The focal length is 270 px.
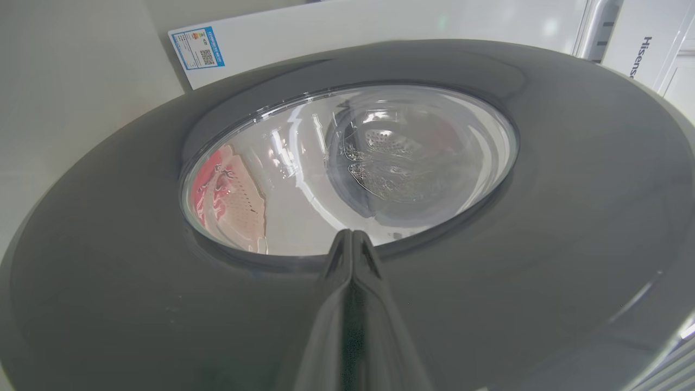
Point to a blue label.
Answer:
(198, 48)

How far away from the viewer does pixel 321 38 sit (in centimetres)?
40.3

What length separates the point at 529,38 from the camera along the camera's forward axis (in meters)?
0.355
